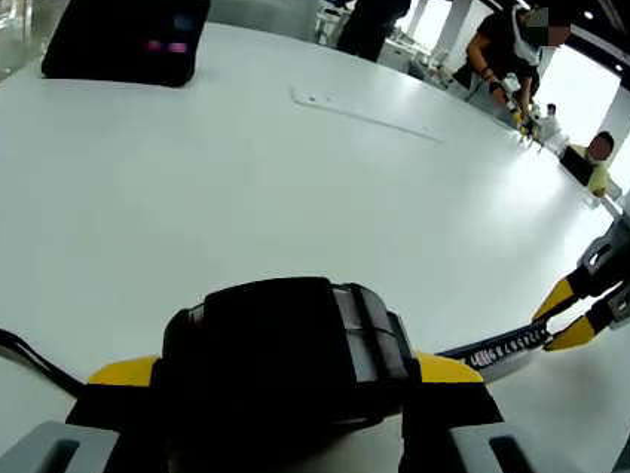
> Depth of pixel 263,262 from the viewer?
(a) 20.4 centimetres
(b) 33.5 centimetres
(a) 20.4 centimetres
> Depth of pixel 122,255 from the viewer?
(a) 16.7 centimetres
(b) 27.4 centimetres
(a) 16.7 centimetres
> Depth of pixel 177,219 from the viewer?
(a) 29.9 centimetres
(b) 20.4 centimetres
(b) 20.4 centimetres
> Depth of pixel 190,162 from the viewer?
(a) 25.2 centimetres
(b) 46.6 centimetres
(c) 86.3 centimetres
(a) 25.2 centimetres
